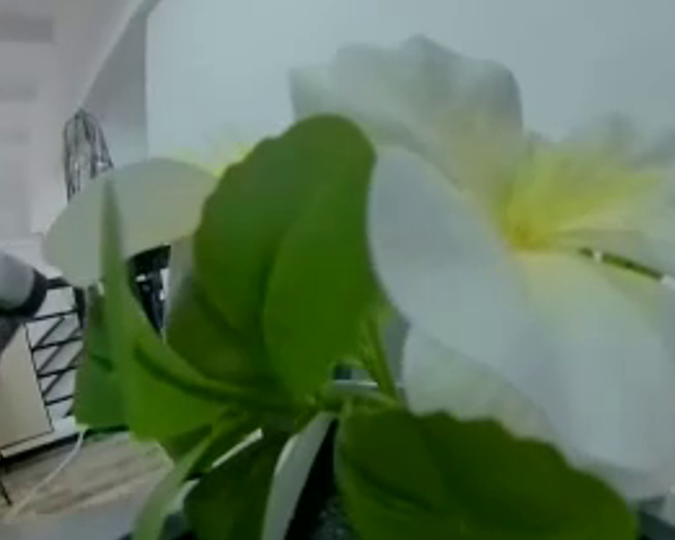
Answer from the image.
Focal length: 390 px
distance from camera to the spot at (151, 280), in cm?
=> The camera is 113.6 cm from the spot at (151, 280).
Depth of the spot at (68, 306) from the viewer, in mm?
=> Close to 2467 mm.
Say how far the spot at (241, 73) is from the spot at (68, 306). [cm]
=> Estimated: 222.5 cm.
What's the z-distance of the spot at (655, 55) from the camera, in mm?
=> Depth: 374 mm.
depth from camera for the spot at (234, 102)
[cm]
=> About 109.8 cm.
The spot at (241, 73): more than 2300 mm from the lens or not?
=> Nope
